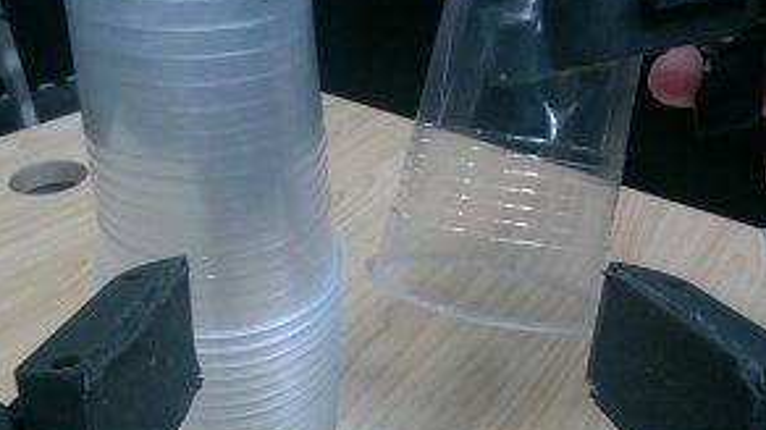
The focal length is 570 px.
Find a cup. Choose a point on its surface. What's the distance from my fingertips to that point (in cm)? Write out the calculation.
Where the fingertips would meet: pixel (389, 316), depth ~ 11.4 cm
Cup: pixel (494, 245), depth ~ 13.6 cm
Ahead = object depth - fingertip depth = 13.6 - 11.4 = 2.2 cm
Right of the fingertips ~ 2.7 cm
Down from the fingertips ~ -1.5 cm
Distance = sqrt(ahead**2 + right**2 + down**2) = sqrt(2.2**2 + 2.7**2 + (-1.5)**2) = 3.8 cm
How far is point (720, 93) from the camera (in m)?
0.177
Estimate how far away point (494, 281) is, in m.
0.137
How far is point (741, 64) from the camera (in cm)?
17.3
